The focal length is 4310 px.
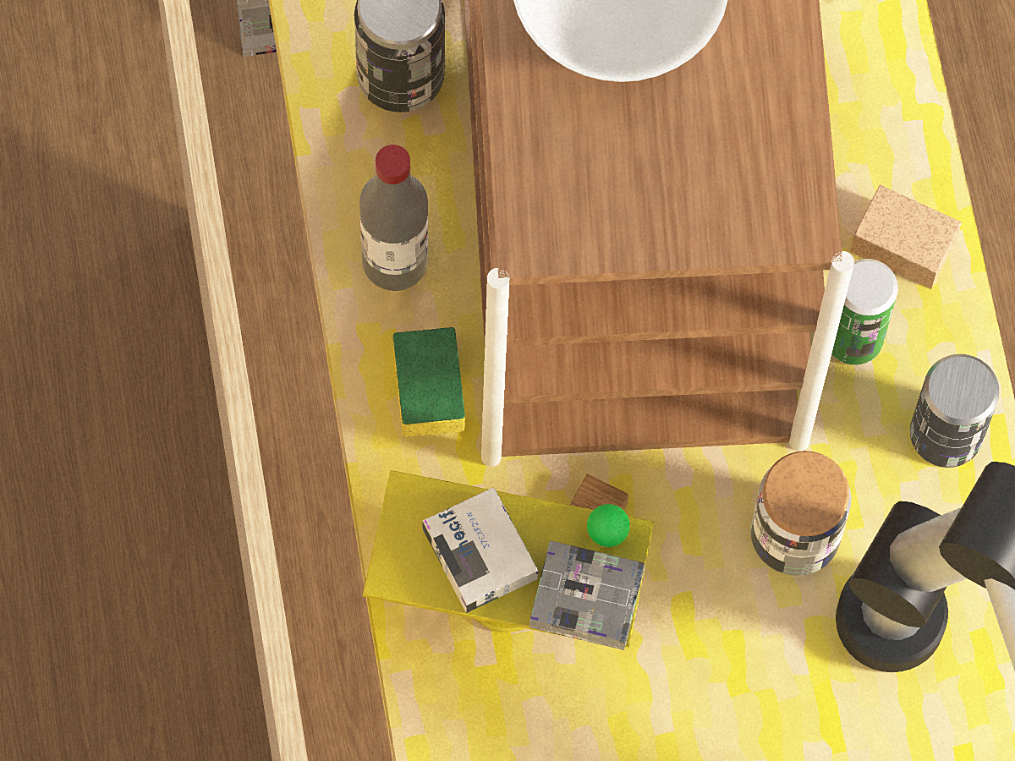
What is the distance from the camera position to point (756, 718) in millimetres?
3763

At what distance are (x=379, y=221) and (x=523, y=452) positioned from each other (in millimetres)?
252

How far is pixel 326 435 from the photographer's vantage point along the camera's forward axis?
479.1 centimetres

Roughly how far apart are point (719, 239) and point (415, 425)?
47.6 cm

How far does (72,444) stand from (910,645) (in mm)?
1335

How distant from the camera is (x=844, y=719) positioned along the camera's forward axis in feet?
12.349

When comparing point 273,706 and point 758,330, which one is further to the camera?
point 758,330

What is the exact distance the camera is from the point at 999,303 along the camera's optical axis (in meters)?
4.858

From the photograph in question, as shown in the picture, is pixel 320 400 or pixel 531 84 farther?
pixel 320 400

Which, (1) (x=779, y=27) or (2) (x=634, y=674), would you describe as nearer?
(1) (x=779, y=27)

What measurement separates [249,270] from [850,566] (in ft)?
4.055

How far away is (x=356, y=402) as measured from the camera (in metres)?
3.857

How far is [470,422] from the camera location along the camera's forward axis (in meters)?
3.852

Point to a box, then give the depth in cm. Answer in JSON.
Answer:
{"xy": [587, 595], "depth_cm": 367.6}

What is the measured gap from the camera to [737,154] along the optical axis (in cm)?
346.9

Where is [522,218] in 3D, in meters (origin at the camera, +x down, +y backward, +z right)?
(-0.129, -3.447, 0.012)

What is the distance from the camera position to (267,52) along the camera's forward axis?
16.224ft

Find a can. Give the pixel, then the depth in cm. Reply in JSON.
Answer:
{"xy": [865, 312], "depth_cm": 375.3}

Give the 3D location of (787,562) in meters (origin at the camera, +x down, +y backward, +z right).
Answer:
(0.159, -3.772, 0.244)
